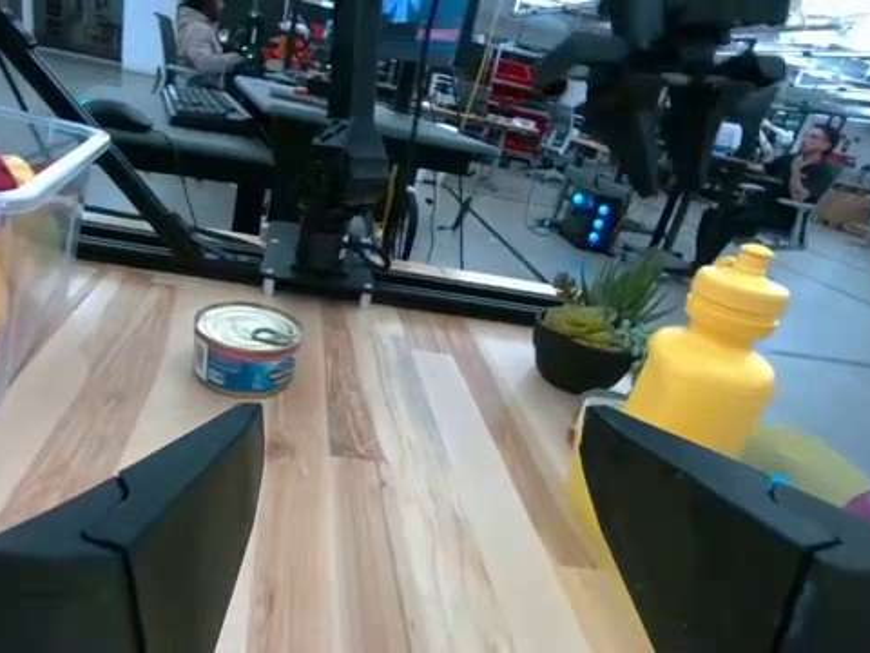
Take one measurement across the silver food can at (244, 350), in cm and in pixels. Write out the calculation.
Actual size ≈ 7.6 cm
Edge pixels: (194, 350), (296, 350)
Size in pixels = 296 − 194 = 102 px
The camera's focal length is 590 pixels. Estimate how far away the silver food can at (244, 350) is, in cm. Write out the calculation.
Distance from the camera = focal length × actual size ÷ size in pixels = 590 × 7.6 ÷ 102 = 44.0 cm
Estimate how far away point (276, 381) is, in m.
0.45
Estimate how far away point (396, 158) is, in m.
1.04
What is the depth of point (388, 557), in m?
0.33
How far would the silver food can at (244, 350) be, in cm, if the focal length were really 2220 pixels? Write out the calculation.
Distance from the camera = focal length × actual size ÷ size in pixels = 2220 × 7.6 ÷ 102 = 165.4 cm
